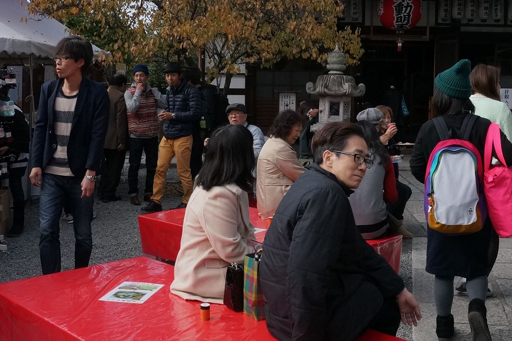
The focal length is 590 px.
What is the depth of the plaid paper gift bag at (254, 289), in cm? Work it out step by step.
Edge pixels: (250, 254), (254, 319)
Physical size ≈ 31.8 cm
Size in the image = √((254 − 250)² + (319 − 254)²) = 65 px
Depth = focal length × physical size / size in the image = 590 × 31.8 / 65 = 288.6 cm
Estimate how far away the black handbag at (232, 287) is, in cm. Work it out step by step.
Edge pixels: (233, 263), (233, 311)
Physical size ≈ 24.0 cm
Size in the image = 311 − 263 = 48 px
Depth = focal length × physical size / size in the image = 590 × 24.0 / 48 = 295.0 cm
